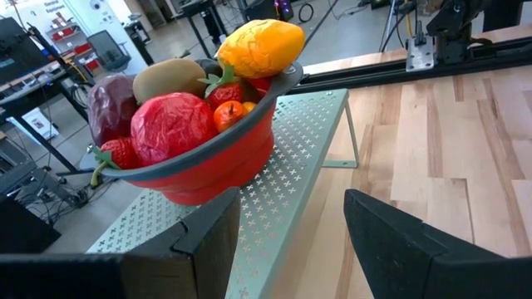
Relative to the jaws, the side-to-side position of the red bowl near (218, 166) is 5.3 cm to the left.
To be level with the pale green perforated stand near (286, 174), the gripper must still advance 14.7 cm.
The remaining forward travel before the fingers are even with the crinkled red ball is 10.8 cm.
The lateral move that lines the hand up with the crinkled red ball is 8.8 cm to the left.
